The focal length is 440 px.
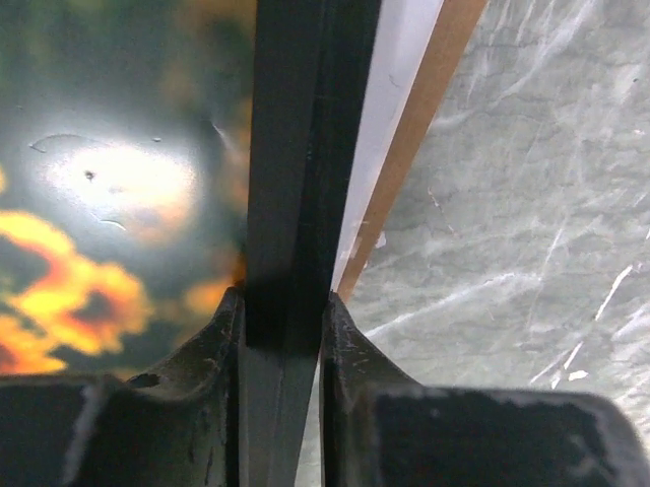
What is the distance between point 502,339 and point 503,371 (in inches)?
0.86

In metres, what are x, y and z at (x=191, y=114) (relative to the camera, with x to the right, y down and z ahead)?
(-0.037, -0.035, 0.119)

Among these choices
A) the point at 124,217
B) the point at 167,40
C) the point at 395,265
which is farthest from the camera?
the point at 395,265

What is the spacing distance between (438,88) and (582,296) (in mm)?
111

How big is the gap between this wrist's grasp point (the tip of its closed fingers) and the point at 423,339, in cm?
6.4

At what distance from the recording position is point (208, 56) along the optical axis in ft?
0.365

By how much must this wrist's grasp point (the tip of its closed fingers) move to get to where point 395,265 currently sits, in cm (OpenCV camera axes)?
(3.6, -1.1, 1.0)

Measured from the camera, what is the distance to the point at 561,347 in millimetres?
194

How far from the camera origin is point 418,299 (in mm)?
169

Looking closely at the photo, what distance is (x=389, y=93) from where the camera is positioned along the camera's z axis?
122 millimetres

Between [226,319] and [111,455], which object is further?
[226,319]

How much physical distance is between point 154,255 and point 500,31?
0.400 feet

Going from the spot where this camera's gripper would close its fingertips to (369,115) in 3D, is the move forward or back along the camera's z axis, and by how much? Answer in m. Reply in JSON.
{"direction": "back", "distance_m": 0.024}

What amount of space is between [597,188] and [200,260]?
0.137m

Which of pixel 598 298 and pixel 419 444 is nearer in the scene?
pixel 419 444

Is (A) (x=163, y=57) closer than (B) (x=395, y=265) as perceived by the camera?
Yes

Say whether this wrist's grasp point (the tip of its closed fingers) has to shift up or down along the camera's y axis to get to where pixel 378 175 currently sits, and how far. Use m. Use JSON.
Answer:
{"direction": "up", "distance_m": 0.040}

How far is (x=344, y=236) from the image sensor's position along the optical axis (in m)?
0.148

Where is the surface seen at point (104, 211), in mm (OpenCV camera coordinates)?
(-68, -10, 132)

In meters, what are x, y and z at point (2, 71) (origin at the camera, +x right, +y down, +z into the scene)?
(-0.082, -0.044, 0.107)

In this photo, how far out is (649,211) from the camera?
15.9cm

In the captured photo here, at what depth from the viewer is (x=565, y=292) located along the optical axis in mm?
177

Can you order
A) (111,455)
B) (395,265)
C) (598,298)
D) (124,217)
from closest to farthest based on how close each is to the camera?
(111,455)
(124,217)
(395,265)
(598,298)

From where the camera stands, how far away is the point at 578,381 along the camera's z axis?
0.689ft

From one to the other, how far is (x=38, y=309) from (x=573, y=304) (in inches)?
8.04

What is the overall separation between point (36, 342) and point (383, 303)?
0.130 meters

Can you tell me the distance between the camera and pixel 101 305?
0.495ft
